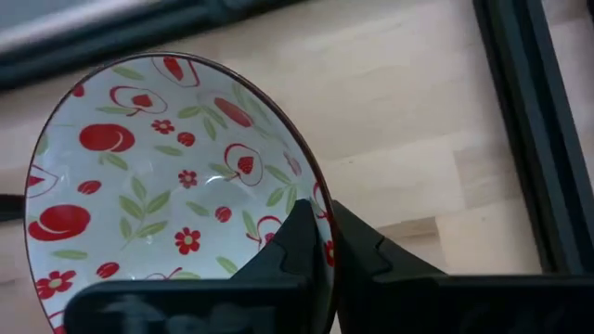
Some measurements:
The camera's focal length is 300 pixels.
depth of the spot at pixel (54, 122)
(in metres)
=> 0.119 metres or so.
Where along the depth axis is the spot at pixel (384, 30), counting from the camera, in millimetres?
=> It's 179 millimetres away.
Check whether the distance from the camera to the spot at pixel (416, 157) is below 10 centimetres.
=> no
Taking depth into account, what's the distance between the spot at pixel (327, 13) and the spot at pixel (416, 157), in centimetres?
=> The distance is about 10.2 centimetres.
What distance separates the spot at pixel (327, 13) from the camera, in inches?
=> The camera is 7.3 inches from the spot at pixel (327, 13).
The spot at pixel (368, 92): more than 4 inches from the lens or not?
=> yes
